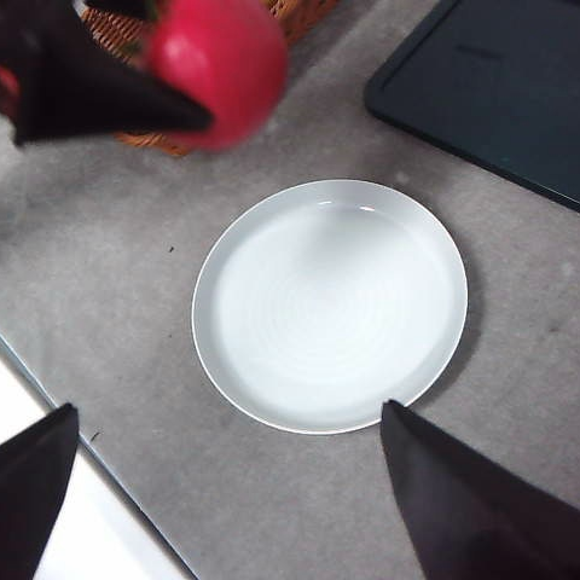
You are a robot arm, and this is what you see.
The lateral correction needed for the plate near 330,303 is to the right.
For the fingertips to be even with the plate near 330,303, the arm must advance 0.245 meters.
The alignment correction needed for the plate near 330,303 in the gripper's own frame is 0.070 meters right and 0.075 meters down.
